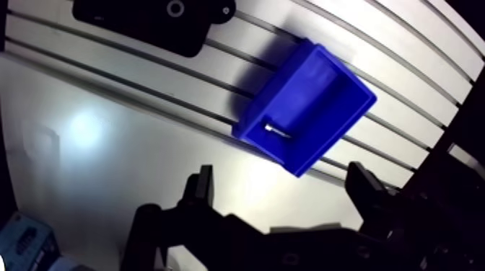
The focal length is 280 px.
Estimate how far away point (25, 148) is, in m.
0.46
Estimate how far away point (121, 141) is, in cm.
43.0
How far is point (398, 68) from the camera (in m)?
0.34
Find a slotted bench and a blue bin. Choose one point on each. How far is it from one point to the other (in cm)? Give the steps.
Slotted bench: at (130, 144), depth ~ 43.2 cm
Blue bin: at (261, 107), depth ~ 32.8 cm
Offset in the image plane ~ 20.7 cm
Depth offset = 43.2 - 32.8 = 10.4 cm
Total distance = sqrt(offset in the image plane**2 + depth offset**2) = sqrt(20.7**2 + 10.4**2) = 23.2 cm
